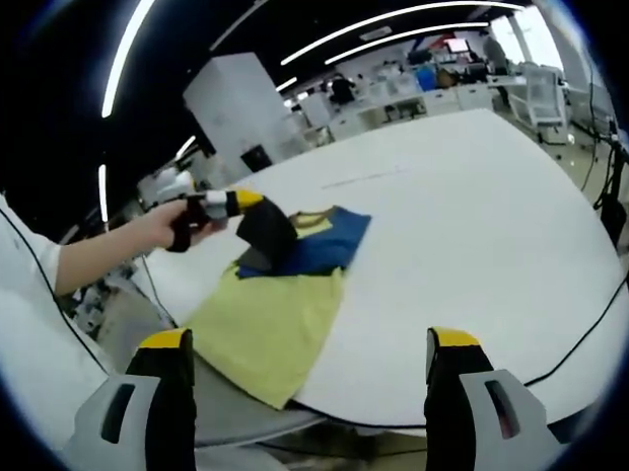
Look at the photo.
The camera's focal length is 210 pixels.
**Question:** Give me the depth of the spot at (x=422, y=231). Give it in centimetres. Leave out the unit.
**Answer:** 33.5

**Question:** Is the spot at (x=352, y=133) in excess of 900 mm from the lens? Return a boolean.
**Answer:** True

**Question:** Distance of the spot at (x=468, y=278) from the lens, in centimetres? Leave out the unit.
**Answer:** 22.6

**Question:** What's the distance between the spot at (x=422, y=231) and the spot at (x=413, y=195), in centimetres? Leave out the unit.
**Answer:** 12.5

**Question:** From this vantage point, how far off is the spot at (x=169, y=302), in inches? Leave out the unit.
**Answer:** 22.8

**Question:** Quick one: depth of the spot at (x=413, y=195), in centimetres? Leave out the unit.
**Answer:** 42.7

